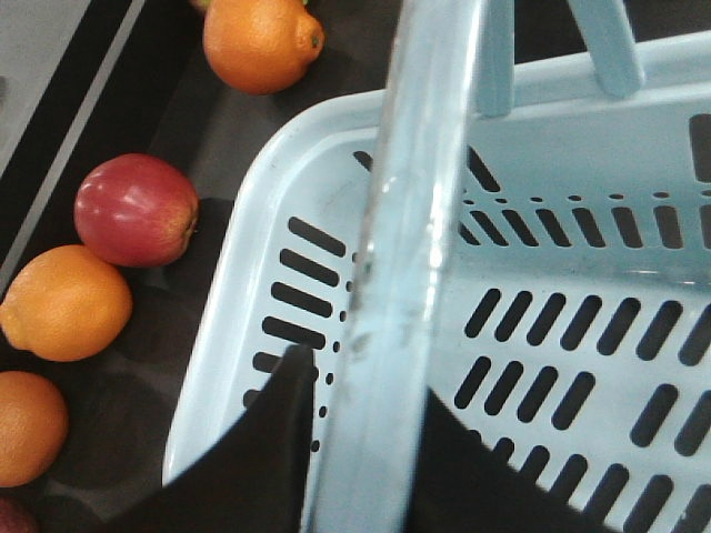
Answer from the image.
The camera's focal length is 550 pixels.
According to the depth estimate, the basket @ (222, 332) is 23 cm from the camera.
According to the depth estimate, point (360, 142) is 25 cm from the camera.
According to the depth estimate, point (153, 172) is 43 cm from the camera.
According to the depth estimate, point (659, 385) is 27 cm from the camera.
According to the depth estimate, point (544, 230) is 28 cm from the camera.
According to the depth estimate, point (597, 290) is 29 cm from the camera.
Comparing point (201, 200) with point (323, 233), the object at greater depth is point (201, 200).
